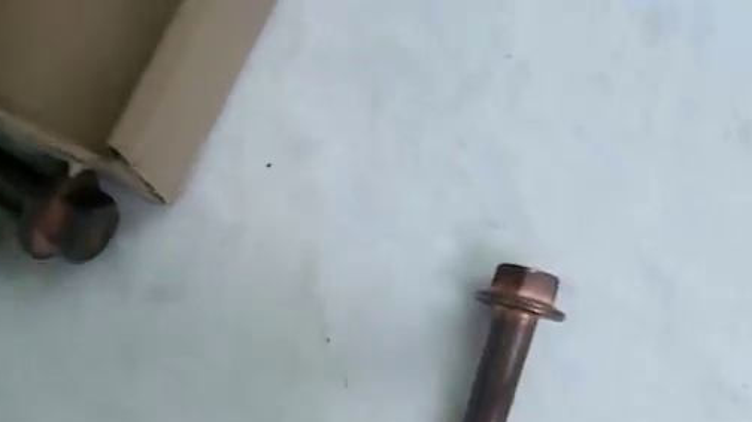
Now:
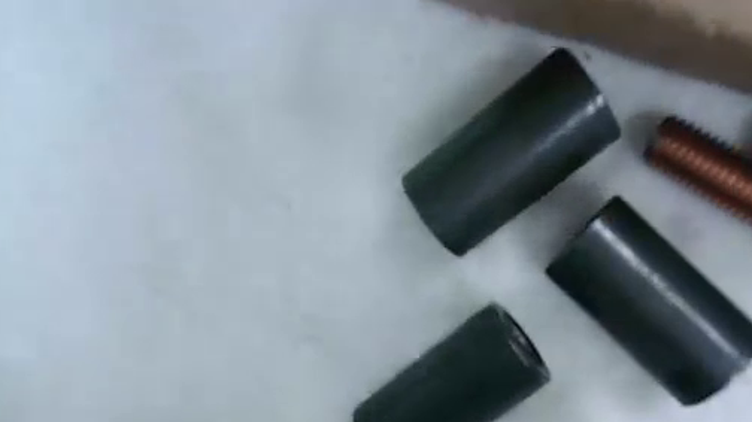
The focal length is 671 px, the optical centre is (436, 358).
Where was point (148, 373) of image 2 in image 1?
out of view
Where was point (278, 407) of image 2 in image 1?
out of view
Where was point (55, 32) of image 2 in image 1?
out of view
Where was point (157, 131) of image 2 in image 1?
out of view
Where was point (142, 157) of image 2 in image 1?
out of view
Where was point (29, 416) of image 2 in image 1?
out of view
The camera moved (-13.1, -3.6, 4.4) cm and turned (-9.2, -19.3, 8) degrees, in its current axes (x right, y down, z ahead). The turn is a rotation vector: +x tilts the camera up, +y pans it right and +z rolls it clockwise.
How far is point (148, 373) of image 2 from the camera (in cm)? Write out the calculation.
Match in image 1: out of view, so can't triangulate
Depth: about 16.1 cm
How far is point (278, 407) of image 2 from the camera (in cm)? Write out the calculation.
Match in image 1: out of view, so can't triangulate
Depth: about 16.0 cm
